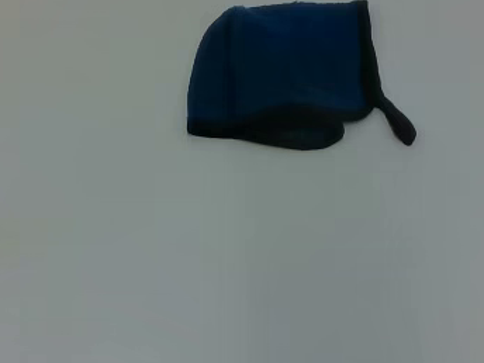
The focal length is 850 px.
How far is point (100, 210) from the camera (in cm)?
56.1
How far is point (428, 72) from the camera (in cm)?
62.1
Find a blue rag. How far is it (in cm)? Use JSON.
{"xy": [286, 72], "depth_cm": 60.7}
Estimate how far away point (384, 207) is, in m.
0.56
